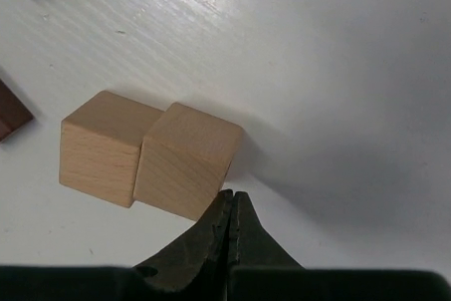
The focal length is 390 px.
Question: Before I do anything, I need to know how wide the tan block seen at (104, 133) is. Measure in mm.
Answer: About 29 mm, judging by the image.

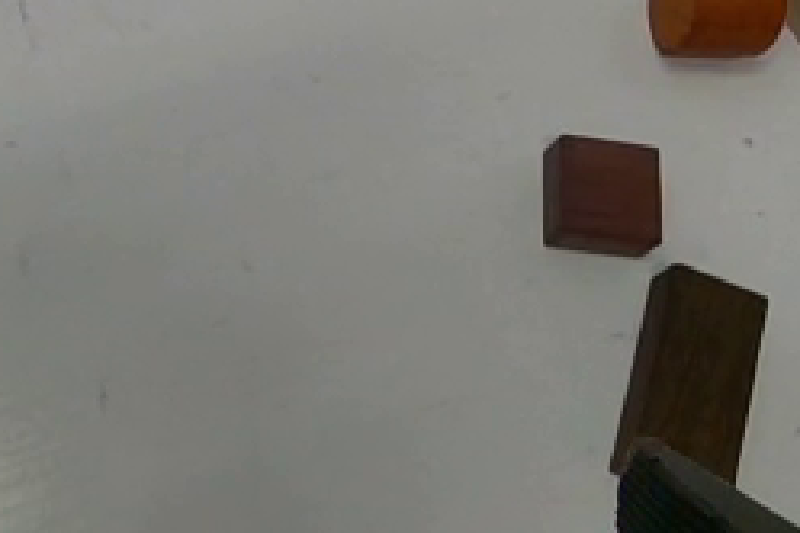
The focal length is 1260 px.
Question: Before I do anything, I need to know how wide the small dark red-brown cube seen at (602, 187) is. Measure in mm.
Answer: About 33 mm, judging by the image.

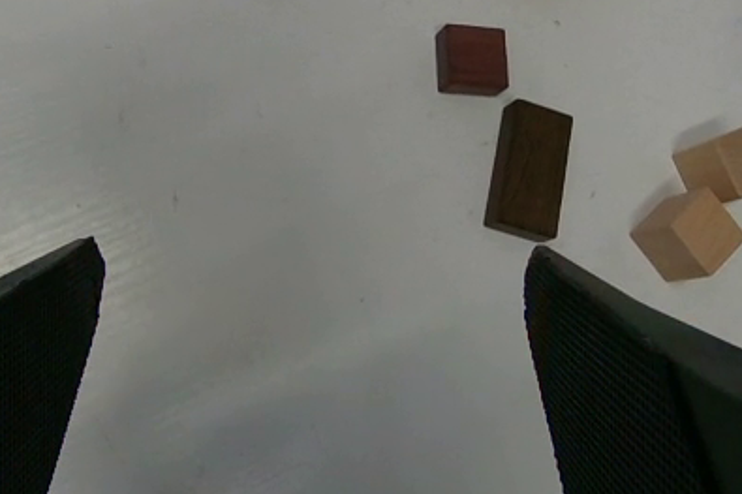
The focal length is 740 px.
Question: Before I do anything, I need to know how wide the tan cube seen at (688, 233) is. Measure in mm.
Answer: About 40 mm, judging by the image.

